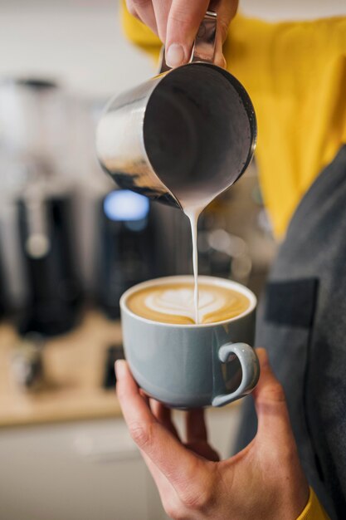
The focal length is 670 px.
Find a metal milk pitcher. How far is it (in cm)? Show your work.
Position in the image: (181, 130)
Edges: (123, 188), (232, 76)
Apparent size = √((232 - 123)² + (188 - 76)²) = 156 px
Actual size ≈ 11.4 cm
Depth = focal length × actual size / apparent size = 670 × 11.4 / 156 = 49.0 cm
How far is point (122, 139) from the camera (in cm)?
47.8
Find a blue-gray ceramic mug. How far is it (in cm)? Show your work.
Position in the image: (192, 352)
Edges: (124, 340), (258, 365)
Apparent size = √((258 - 124)² + (365 - 340)²) = 136 px
Actual size ≈ 10.1 cm
Depth = focal length × actual size / apparent size = 670 × 10.1 / 136 = 49.8 cm
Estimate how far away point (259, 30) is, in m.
0.659
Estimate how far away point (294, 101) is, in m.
0.688
